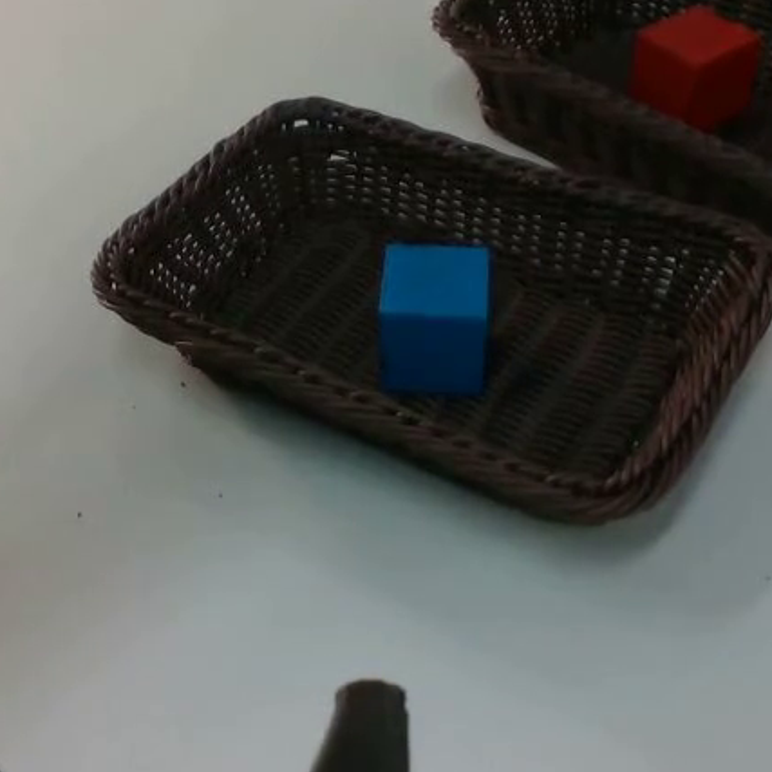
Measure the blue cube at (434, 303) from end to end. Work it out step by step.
True size ≈ 6.9 cm
Edges: (434, 246), (434, 393)
Apparent size = 393 - 246 = 147 px
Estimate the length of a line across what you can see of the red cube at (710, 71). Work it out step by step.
True size ≈ 7.2 cm
Edges: (637, 37), (751, 90)
Apparent size = √((751 - 637)² + (90 - 37)²) = 126 px
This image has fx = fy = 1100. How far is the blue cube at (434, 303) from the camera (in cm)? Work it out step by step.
Distance from the camera = focal length · true size / apparent size = 1100 · 6.9 / 147 = 51.6 cm
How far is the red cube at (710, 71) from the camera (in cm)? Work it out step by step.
Distance from the camera = focal length · true size / apparent size = 1100 · 7.2 / 126 = 62.9 cm
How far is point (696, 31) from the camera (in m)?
0.625
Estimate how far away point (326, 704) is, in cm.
43.4
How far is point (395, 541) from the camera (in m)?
0.485
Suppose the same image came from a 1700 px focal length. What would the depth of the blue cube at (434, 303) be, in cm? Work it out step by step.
Distance from the camera = focal length · true size / apparent size = 1700 · 6.9 / 147 = 79.8 cm
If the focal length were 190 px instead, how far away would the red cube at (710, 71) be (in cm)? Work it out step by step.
Distance from the camera = focal length · true size / apparent size = 190 · 7.2 / 126 = 10.9 cm
